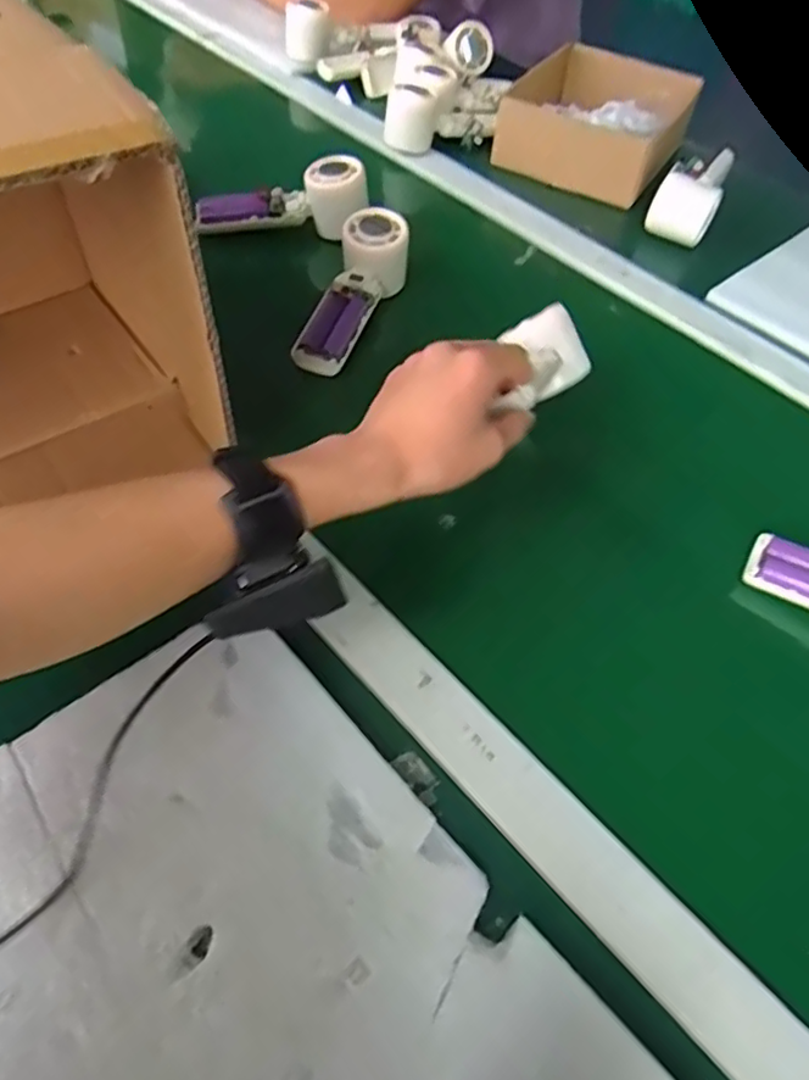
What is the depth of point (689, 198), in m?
0.709
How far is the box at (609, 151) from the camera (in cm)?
80.0
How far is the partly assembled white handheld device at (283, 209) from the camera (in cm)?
67.3
